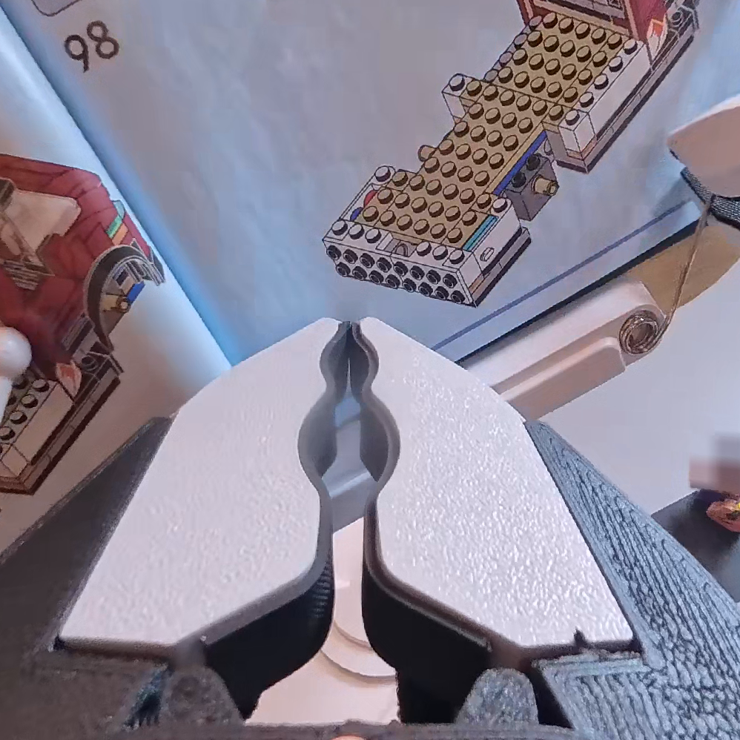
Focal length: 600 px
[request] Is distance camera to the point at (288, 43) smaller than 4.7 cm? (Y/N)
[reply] N
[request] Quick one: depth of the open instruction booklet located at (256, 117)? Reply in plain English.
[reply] The open instruction booklet located at (256, 117) sits 11.8 cm from the camera.
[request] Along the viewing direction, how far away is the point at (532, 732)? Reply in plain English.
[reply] The point at (532, 732) lies at roughly 5.4 cm from the camera.
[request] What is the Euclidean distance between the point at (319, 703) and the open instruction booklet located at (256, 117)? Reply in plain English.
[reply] Straight-line distance, the point at (319, 703) to the open instruction booklet located at (256, 117): 24.8 cm.
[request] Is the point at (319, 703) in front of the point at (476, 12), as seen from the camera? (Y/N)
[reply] N
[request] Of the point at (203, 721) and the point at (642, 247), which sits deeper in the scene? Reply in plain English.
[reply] Checking the point at (203, 721) against the point at (642, 247), the farther from the camera turns out to be the point at (642, 247).
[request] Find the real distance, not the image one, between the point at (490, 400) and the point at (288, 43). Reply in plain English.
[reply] Straight-line distance, the point at (490, 400) to the point at (288, 43): 7.9 cm.
